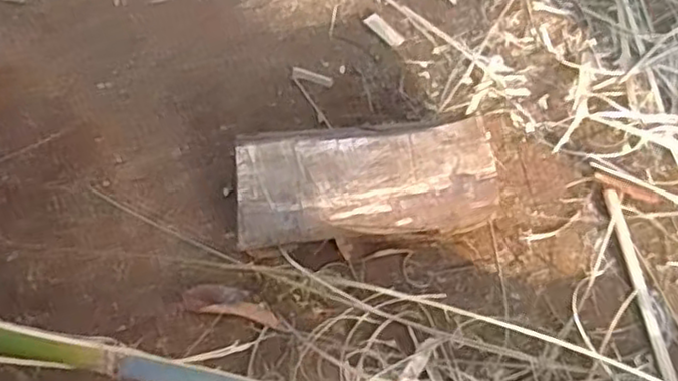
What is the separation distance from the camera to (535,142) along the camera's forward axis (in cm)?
92.7

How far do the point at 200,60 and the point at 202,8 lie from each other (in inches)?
3.60

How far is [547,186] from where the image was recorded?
891mm

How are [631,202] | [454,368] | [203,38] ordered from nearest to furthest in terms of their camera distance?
[454,368] < [631,202] < [203,38]

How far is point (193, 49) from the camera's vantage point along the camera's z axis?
0.975 metres

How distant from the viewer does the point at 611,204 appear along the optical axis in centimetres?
87.3

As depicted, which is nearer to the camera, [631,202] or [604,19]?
[631,202]

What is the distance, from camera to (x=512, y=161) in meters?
0.911

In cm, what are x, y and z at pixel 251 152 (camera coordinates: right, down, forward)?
(-9.5, -4.1, 75.4)

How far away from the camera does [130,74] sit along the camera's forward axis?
0.947 metres

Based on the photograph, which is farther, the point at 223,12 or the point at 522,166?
the point at 223,12

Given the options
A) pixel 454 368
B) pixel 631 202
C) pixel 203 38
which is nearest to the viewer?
pixel 454 368

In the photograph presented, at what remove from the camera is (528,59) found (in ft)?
3.281

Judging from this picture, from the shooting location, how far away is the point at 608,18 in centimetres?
103.3

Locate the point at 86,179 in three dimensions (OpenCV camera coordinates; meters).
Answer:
(-0.315, -0.013, 0.872)

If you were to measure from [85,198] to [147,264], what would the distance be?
0.130 meters

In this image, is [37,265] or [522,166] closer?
[37,265]

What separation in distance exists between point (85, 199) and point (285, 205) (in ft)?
0.917

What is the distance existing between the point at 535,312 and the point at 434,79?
1.143ft

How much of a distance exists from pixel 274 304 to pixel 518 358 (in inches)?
10.98

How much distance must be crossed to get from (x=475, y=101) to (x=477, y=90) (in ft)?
0.060

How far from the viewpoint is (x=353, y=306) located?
0.799m

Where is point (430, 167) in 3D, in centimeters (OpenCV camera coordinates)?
(10.0, -2.5, 76.3)
